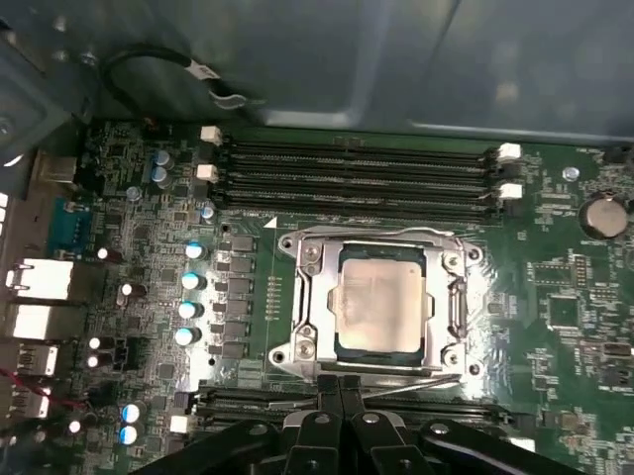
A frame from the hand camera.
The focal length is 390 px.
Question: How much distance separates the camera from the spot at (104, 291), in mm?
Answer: 194 mm

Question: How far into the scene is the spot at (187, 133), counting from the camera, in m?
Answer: 0.210 m

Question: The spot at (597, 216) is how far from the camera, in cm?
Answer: 19.5 cm

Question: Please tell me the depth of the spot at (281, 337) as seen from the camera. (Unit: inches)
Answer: 7.5 in

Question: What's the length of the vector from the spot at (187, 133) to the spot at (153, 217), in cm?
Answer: 4.9 cm

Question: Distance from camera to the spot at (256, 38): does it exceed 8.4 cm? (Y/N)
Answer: Y

